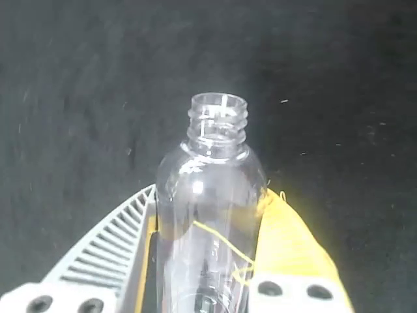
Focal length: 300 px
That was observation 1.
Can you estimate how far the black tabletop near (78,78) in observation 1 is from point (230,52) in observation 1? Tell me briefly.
8 cm

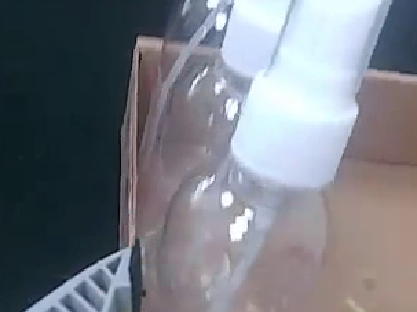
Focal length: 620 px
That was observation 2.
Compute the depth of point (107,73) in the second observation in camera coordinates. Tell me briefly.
Close to 31 cm.

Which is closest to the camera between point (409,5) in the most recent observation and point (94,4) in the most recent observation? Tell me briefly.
Point (94,4) in the most recent observation sits closer.

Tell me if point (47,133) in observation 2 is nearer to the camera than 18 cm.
no

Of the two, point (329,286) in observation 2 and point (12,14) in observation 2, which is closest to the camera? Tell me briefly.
Point (329,286) in observation 2 sits closer.

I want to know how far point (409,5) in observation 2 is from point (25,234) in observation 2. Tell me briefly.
They're about 32 cm apart.

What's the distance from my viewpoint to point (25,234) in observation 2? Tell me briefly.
Close to 24 cm.

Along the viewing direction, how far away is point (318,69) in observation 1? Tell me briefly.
That's 13 cm.

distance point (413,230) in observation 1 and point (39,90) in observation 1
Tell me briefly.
About 20 cm apart.

